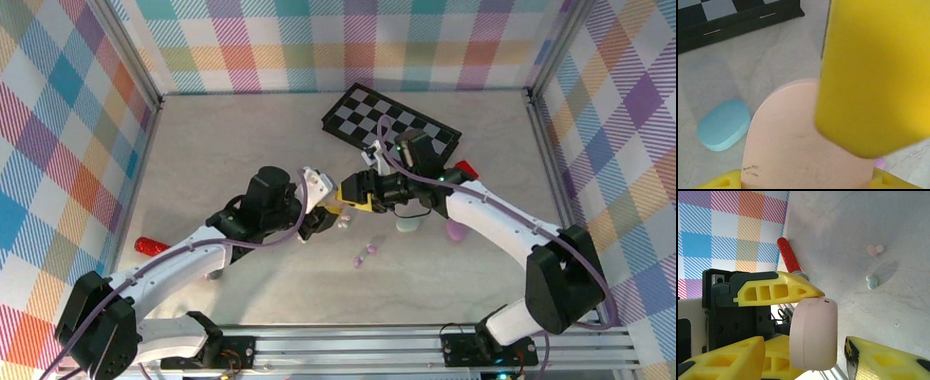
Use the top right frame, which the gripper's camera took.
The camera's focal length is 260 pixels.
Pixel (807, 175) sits 7.5 centimeters from the camera.
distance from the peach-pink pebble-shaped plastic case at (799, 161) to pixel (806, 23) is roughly 33.3 centimeters
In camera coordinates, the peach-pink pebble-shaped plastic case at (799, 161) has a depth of 7.4 centimeters.
